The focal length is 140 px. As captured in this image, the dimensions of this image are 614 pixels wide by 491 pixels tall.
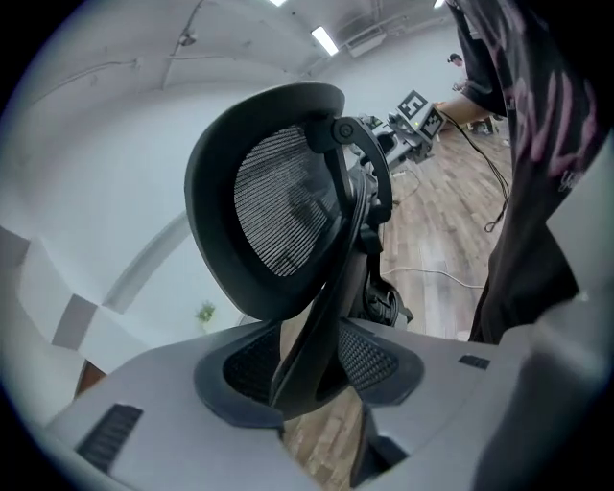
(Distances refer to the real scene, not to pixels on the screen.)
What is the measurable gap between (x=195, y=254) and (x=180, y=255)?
0.409 feet

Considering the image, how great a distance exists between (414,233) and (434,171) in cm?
138.1

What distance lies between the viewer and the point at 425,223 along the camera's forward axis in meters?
1.225

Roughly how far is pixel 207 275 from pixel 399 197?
252.6 centimetres

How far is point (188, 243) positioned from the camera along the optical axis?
1058 millimetres

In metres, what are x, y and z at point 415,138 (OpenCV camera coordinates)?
(0.211, -0.211, 0.205)

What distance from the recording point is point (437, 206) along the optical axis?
123.5 centimetres

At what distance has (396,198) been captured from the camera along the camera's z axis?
1.864m

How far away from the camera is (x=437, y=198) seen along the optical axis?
129.7cm

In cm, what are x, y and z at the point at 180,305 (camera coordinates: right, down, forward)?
(-102.6, 48.3, 89.8)

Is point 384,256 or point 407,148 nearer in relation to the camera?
point 407,148

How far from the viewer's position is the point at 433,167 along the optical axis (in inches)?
67.52

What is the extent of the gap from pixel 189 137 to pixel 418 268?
8.086ft

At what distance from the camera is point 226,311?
1059mm

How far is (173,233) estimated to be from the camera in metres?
0.972

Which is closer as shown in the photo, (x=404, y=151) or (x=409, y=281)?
(x=404, y=151)

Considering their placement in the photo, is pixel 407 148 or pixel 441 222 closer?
pixel 407 148

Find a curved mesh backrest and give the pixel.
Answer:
(278, 212)
